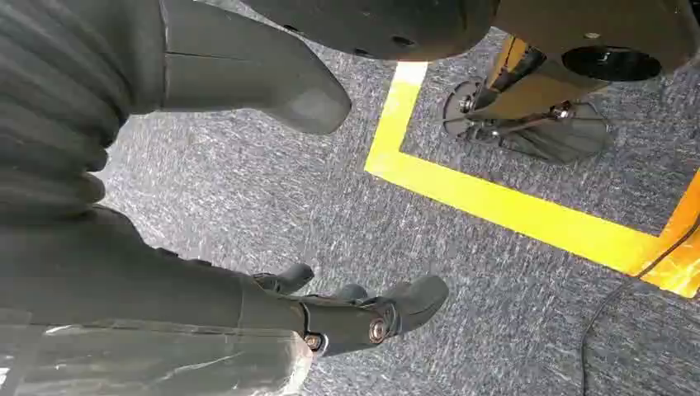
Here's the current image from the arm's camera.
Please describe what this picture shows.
A dark robotic hand is held above a speckled grey floor marked with yellow tape, with part of a machine visible near the top.
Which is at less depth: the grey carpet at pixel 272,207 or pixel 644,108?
Pixel 644,108.
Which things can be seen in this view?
The view contains a dark robotic hand, grey carpet, yellow floor tape, a thin dark cable and parts of a machine.
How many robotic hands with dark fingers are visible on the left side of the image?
One hand.
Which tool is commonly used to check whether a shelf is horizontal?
A spirit level.
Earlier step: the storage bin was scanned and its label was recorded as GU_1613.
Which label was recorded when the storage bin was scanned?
The recorded label was GU_1613.
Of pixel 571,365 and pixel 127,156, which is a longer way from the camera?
Pixel 127,156.
